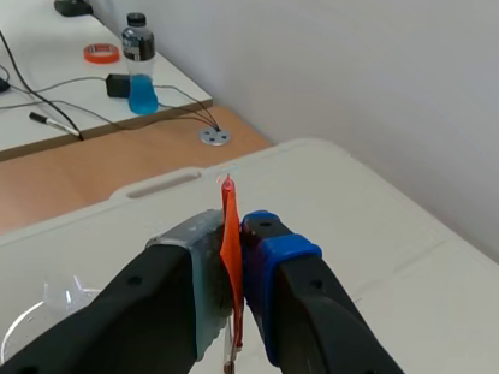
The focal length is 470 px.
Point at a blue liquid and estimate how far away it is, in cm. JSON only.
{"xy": [142, 100], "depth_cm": 109.2}
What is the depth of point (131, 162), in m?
0.97
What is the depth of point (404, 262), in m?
0.56
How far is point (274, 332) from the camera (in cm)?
10.5
